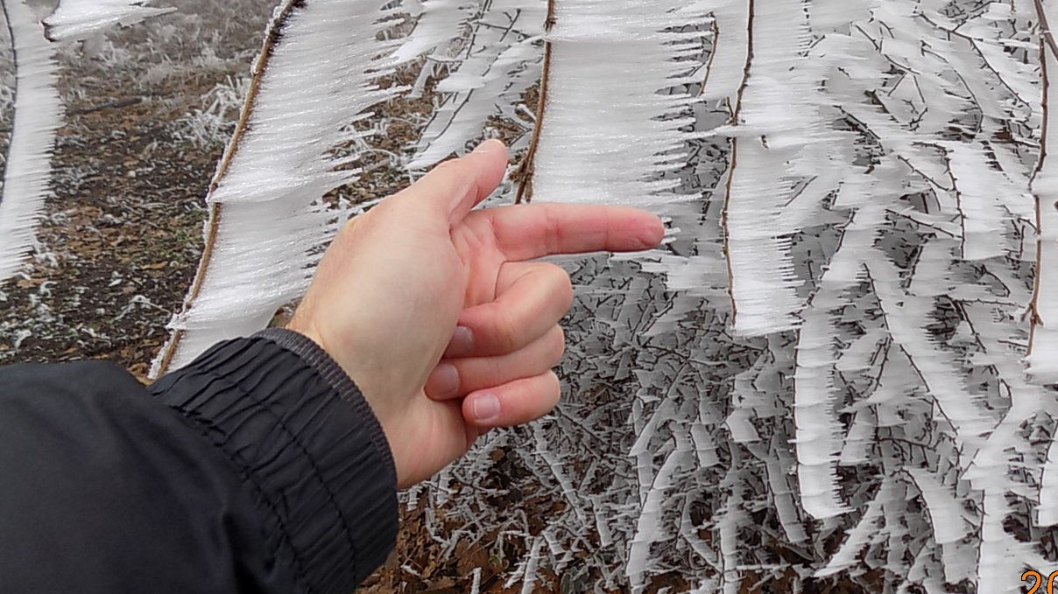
- what is distance of the elasticated cuff to the camera
- Approx. 0.333 m.
- How far from the camera would you say the point at (642, 157) is?
- Approx. 0.334 m.
- How far is the point at (606, 101) from where the picture was taken?
- Approx. 0.324 m.
- Looking at this photo, what's the depth of the point at (339, 65)?
- Approx. 0.291 m.
